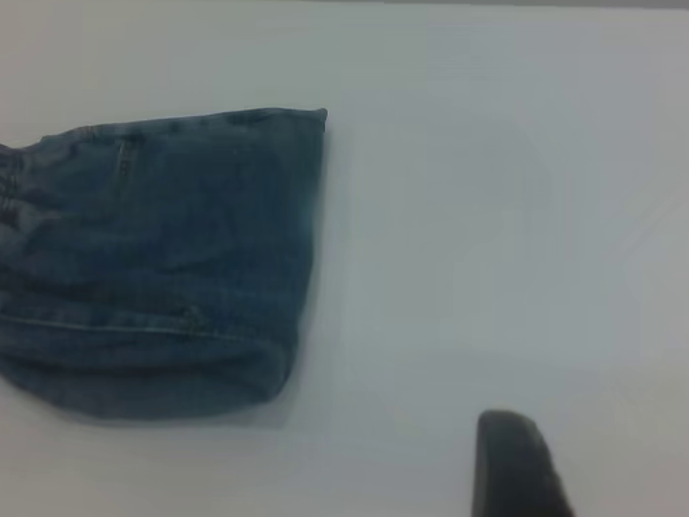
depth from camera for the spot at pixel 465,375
Roughly 47.2 cm.

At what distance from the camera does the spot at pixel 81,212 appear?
I'd estimate 54.3 cm.

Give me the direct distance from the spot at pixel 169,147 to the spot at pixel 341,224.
About 13.9 cm.

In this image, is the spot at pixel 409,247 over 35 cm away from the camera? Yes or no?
Yes

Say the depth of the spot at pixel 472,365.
Estimated at 47.6 cm.

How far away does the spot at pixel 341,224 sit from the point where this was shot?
It's 54.9 cm away.

